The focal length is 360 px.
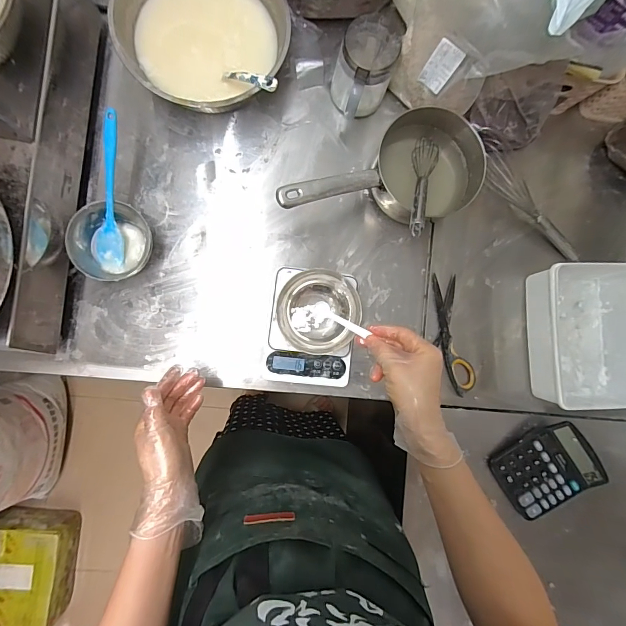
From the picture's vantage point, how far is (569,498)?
0.580 m

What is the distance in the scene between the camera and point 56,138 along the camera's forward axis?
565 millimetres

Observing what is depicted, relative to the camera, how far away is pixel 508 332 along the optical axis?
62.7cm

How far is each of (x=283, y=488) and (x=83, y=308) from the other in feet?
1.335

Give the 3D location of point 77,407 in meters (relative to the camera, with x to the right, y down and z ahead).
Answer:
(-0.846, 0.341, 1.291)

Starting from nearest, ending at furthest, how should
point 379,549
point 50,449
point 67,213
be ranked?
point 379,549 < point 67,213 < point 50,449

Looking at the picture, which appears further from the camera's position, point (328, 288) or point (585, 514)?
point (585, 514)

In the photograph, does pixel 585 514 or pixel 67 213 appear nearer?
pixel 67 213

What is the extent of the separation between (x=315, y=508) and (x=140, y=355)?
0.341 metres

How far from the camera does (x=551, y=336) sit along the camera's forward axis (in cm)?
53.8

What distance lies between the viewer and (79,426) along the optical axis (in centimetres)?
130.2

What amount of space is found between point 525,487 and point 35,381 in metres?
1.469

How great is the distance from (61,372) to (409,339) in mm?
501

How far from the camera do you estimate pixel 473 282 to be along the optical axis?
0.602 m

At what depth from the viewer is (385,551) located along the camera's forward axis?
46.5 cm

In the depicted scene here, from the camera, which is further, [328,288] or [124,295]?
[124,295]

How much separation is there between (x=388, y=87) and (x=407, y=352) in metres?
0.436

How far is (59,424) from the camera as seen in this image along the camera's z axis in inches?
46.37

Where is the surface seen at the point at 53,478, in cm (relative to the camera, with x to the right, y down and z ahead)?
(-85.8, 54.5, 118.8)

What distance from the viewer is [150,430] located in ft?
1.285

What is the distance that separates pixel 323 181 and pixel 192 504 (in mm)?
423

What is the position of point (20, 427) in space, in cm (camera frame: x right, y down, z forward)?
(-83.2, 32.5, 102.3)

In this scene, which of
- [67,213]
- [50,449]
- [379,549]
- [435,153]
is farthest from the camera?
[50,449]
